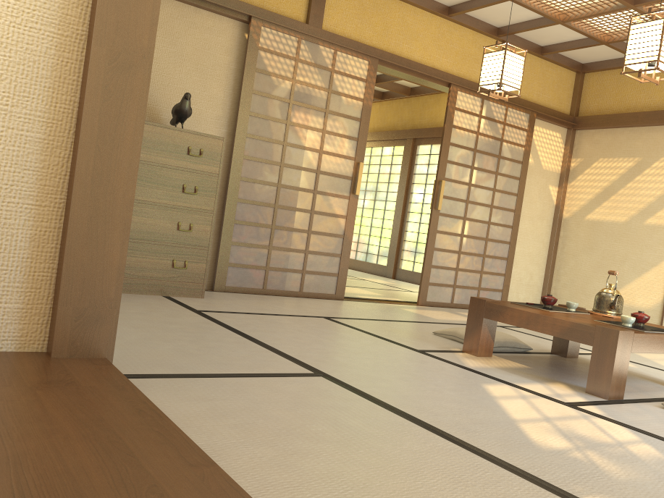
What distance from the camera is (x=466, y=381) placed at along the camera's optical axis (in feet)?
10.3

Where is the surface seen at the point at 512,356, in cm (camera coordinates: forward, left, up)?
(412, -115, -69)

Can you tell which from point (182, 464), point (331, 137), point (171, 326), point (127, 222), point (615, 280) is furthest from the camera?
point (615, 280)

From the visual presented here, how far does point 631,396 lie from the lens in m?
3.38

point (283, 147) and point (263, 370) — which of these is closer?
point (263, 370)

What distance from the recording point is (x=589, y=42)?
6.71 metres

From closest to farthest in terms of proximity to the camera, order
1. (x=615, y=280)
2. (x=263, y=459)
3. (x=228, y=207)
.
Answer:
(x=263, y=459) < (x=228, y=207) < (x=615, y=280)

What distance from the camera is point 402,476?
1.76 m

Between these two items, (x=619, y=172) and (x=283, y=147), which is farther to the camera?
(x=619, y=172)

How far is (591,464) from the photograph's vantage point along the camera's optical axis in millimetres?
2122

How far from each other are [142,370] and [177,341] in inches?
24.6

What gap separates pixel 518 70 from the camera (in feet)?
15.6

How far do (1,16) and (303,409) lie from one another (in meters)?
1.56

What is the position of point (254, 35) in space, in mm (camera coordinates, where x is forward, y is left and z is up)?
(5227, 633, 1745)

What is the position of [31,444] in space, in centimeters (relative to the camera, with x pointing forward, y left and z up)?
(128, 60, -39)

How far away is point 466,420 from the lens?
7.96 ft

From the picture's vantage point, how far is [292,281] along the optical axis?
18.7 ft

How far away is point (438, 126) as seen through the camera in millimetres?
9667

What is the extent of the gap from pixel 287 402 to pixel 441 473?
68 centimetres

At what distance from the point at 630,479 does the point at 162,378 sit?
1.62m

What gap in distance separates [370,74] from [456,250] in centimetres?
207

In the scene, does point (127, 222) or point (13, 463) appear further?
point (127, 222)

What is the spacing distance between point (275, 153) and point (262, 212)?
0.51 meters
